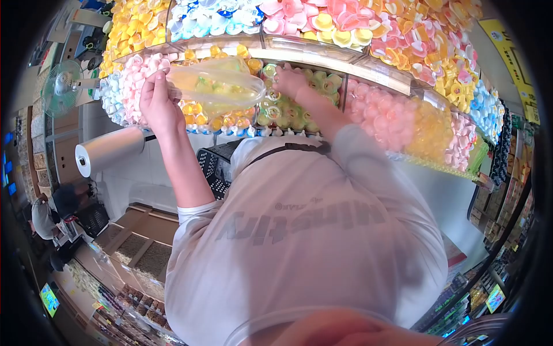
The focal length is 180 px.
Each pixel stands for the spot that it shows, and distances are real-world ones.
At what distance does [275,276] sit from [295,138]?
1.136 ft

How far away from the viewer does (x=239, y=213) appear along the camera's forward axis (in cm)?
25.7

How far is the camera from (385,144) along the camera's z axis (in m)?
0.547

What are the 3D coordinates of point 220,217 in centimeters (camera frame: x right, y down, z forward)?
(-9.0, 6.9, 27.9)

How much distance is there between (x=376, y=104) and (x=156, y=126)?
2.023 feet

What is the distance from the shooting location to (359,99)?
0.541 metres

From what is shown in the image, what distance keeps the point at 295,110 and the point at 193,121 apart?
0.352 m

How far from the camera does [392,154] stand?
21.11 inches

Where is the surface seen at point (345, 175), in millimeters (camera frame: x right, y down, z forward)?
(142, 0, 339)

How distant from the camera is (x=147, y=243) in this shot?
113.1cm

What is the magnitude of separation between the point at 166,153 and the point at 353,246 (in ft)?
1.061

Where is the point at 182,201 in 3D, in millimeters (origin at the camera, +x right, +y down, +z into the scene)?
(-202, 55, 347)

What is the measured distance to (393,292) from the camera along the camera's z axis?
0.455 ft

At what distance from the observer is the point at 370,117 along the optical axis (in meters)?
0.509

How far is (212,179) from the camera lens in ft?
4.439

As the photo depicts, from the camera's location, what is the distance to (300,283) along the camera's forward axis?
0.167 meters

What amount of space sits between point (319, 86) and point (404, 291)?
60.8cm
